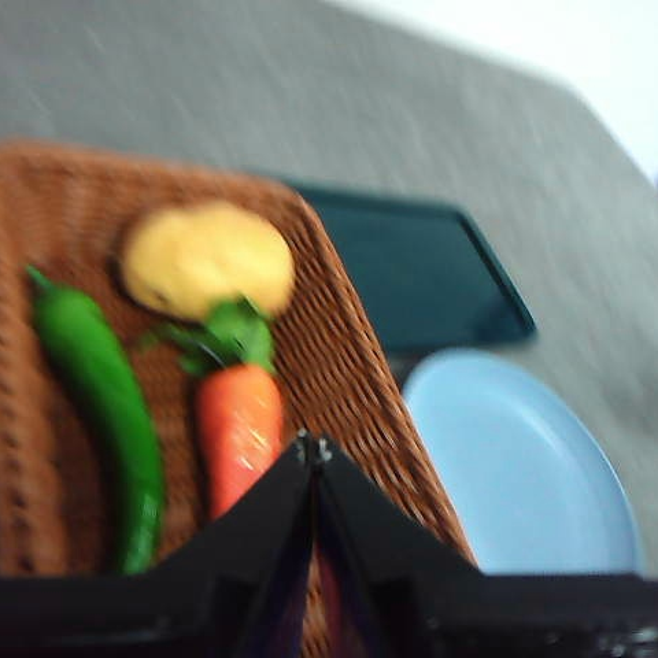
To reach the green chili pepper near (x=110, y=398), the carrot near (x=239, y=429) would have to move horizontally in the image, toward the left.
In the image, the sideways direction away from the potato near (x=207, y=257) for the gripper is right.
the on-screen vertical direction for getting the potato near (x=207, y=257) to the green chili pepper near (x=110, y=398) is down
